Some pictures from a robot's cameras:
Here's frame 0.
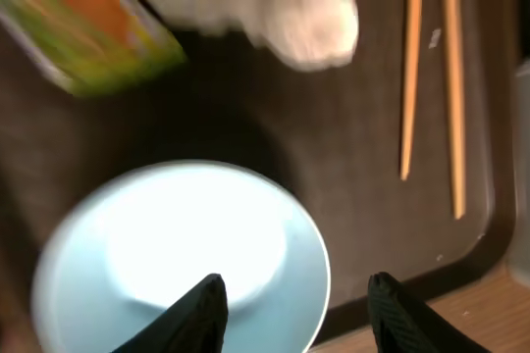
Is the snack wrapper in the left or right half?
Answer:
Left.
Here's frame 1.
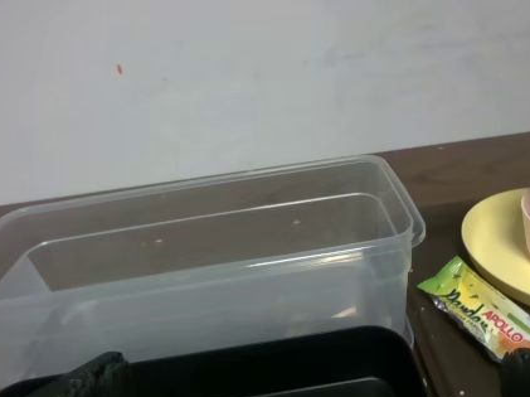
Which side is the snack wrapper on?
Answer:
Right.
